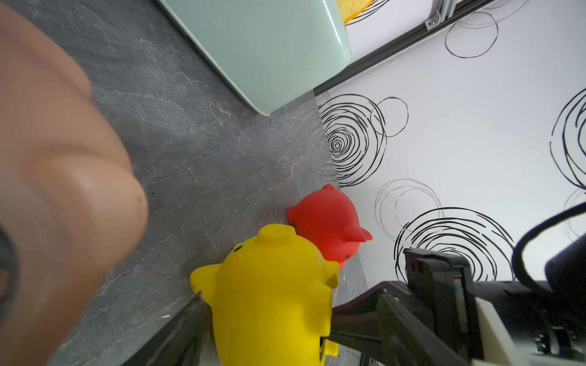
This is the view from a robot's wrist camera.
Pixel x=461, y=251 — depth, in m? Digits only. 0.60
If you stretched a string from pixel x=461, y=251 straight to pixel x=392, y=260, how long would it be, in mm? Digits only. 191
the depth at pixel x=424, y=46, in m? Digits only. 0.64
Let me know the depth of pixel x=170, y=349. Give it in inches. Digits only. 3
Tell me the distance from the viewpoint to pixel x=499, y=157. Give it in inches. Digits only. 22
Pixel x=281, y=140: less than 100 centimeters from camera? Yes
